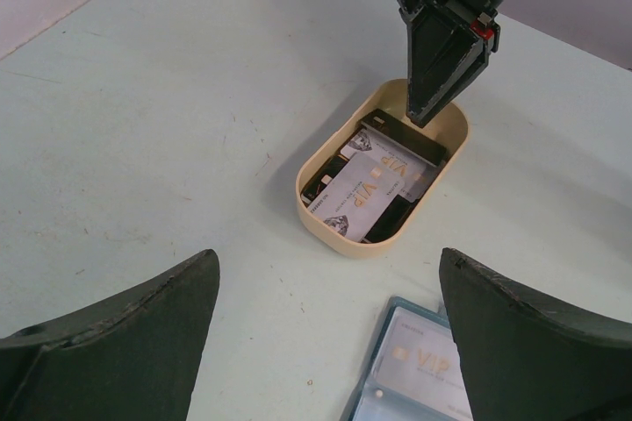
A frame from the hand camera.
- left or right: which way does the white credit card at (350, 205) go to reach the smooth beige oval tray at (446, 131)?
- right
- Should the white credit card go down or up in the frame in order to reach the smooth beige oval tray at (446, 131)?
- up
